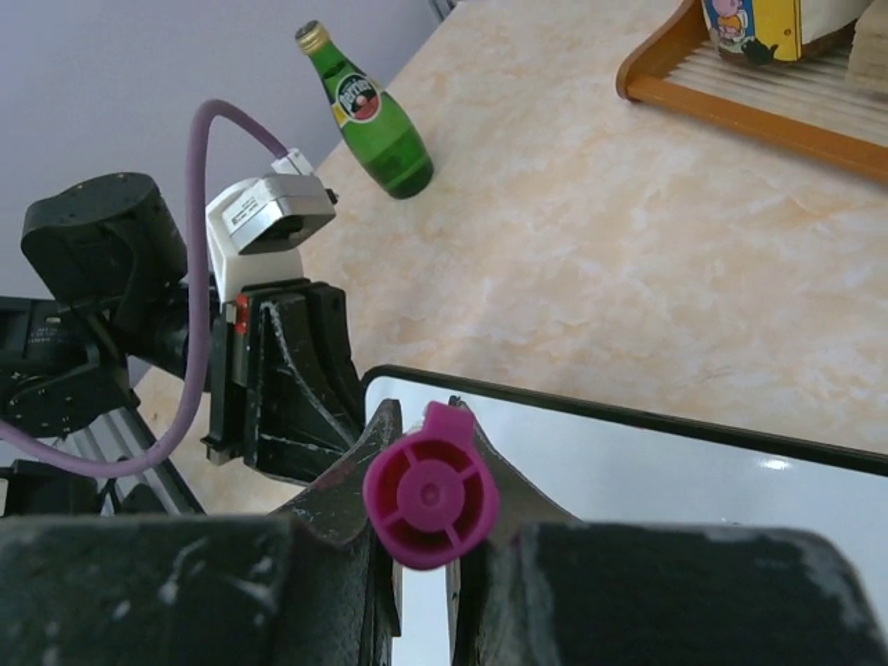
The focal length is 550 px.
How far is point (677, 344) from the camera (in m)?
0.36
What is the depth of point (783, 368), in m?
0.33
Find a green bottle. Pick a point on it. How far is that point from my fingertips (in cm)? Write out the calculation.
Where the fingertips would meet: pixel (430, 411), depth: about 14.9 cm
Green bottle: pixel (380, 135), depth: about 52.9 cm
Ahead = object depth - fingertip depth = 52.9 - 14.9 = 38.0 cm
Right of the fingertips: about -5.8 cm
Down from the fingertips: about -21.8 cm
Distance = sqrt(ahead^2 + right^2 + down^2) = sqrt(38.0^2 + (-5.8)^2 + (-21.8)^2) = 44.2 cm
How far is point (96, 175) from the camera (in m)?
0.60
